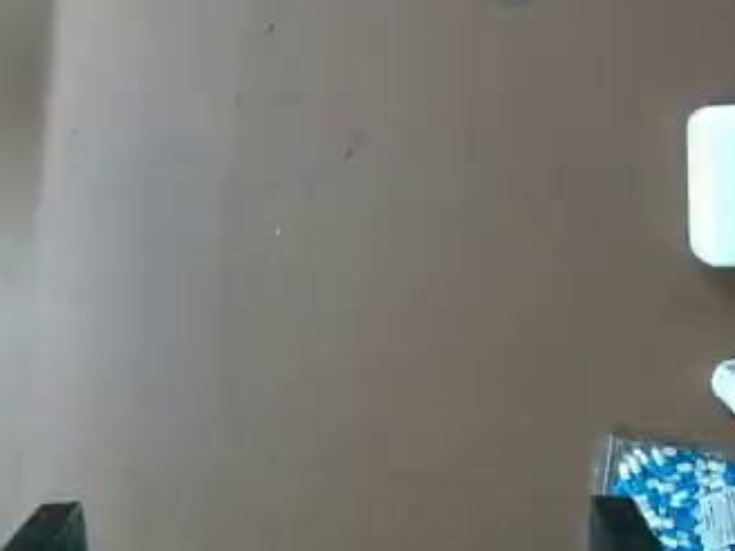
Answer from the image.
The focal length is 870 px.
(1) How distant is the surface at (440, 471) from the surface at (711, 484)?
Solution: They're about 0.195 m apart.
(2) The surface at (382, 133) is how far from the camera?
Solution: Close to 0.597 m.
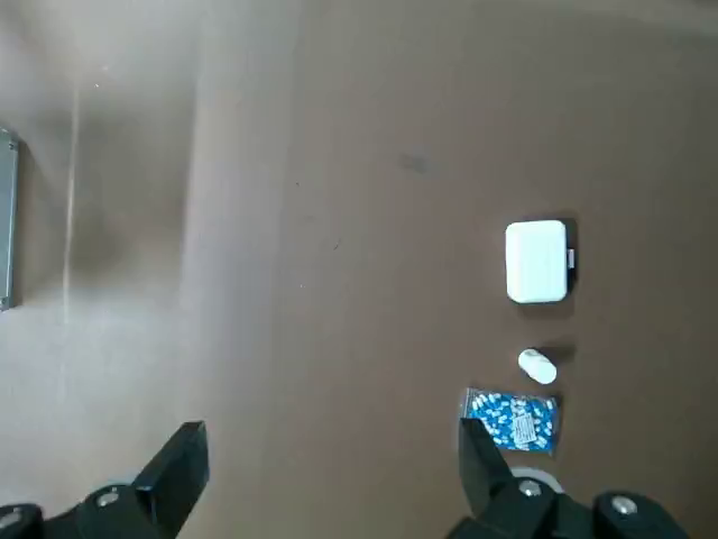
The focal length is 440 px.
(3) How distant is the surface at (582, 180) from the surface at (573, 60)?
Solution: They're about 0.160 m apart.
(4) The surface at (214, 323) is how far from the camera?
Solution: Close to 0.617 m.
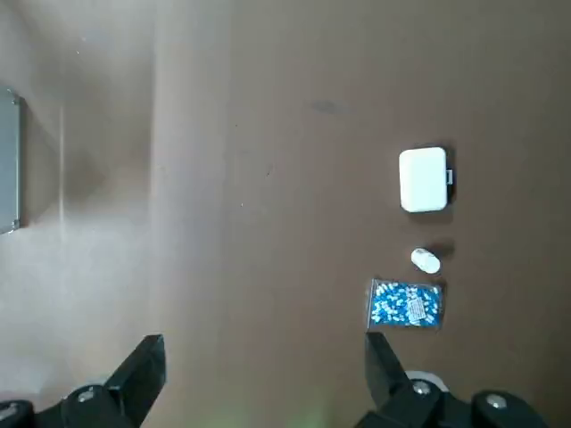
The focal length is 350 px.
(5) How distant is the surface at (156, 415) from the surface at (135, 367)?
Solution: They're about 0.711 m apart.
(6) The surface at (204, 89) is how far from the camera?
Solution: Close to 0.602 m.
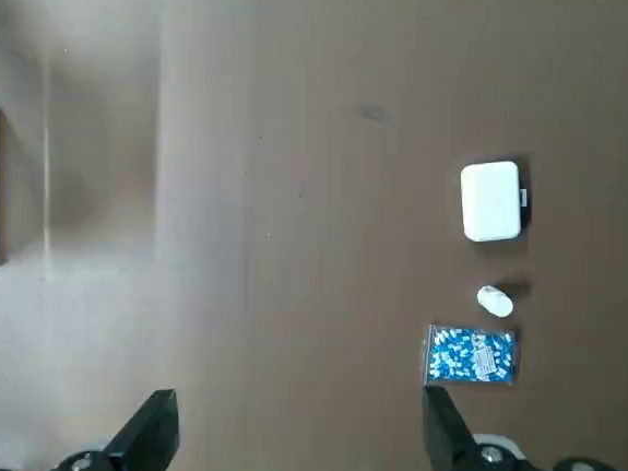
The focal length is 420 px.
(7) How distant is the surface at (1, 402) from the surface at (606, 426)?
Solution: They're about 0.962 m apart.
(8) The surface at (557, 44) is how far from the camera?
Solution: Close to 0.585 m.
